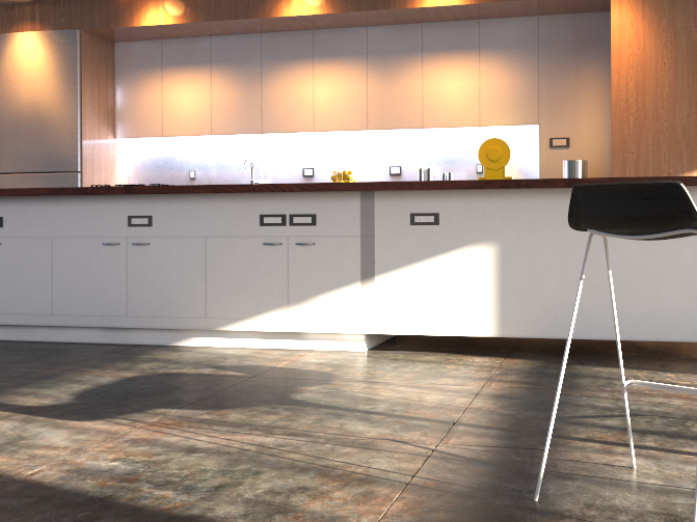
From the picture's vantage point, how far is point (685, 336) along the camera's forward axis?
4.74 meters

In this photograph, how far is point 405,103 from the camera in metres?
7.80

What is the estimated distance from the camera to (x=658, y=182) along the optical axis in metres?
2.19

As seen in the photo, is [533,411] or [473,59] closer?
[533,411]

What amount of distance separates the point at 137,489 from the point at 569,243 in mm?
2994

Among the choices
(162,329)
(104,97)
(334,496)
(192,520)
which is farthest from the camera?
(104,97)

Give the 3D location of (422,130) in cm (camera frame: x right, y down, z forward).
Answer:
(64, -115, 800)

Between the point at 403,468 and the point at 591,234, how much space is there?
89cm

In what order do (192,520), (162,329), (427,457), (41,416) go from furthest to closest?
(162,329), (41,416), (427,457), (192,520)

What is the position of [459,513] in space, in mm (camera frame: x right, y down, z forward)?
(280, 632, 2325)

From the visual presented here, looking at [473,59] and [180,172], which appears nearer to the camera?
[473,59]

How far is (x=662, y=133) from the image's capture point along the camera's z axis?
264 inches

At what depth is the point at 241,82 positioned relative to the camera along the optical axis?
8197mm

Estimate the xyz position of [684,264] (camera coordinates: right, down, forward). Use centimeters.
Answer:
(174, 2, 473)

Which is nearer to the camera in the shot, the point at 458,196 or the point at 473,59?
the point at 458,196

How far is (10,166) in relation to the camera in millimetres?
8174

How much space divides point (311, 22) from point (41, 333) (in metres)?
3.48

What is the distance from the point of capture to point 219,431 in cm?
327

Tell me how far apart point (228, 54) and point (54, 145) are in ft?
5.63

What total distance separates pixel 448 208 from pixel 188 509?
2.98m

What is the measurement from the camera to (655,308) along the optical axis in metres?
4.77

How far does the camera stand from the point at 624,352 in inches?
203

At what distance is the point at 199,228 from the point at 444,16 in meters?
3.18
